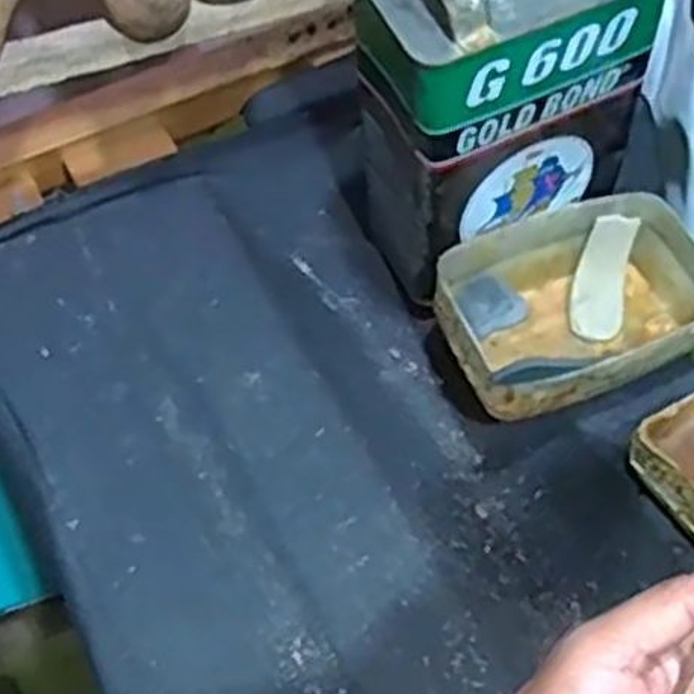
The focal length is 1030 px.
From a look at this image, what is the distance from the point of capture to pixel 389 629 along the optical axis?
0.635m

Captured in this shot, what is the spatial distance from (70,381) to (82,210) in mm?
160

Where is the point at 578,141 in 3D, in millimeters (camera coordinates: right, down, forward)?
(155, -136, 704)

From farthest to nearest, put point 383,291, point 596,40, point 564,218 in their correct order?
point 383,291
point 564,218
point 596,40

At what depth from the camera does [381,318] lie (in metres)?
0.811

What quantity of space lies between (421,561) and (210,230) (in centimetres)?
32.8

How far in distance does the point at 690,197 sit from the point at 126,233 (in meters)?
0.533

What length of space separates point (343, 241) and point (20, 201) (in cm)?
27.0

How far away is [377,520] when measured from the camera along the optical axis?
0.676 metres

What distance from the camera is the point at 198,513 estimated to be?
2.251ft

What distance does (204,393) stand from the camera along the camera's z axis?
73.6cm

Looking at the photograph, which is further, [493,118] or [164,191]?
[164,191]

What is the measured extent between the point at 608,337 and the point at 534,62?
9.04 inches

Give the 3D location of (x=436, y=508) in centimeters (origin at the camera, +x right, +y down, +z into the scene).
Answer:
(6.1, 11.1, 69.8)

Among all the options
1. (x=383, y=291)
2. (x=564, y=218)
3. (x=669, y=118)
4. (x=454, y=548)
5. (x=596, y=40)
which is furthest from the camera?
(x=669, y=118)

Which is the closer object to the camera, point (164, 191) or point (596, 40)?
point (596, 40)

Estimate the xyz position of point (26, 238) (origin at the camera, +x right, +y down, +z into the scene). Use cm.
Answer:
(-25.4, -8.5, 82.5)

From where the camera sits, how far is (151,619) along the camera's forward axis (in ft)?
2.116

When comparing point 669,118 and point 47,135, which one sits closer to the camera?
point 47,135

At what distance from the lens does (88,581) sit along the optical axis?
0.659 m

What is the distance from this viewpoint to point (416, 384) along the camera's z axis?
775mm

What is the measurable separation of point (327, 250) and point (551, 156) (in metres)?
0.215

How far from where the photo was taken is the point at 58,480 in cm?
69.0
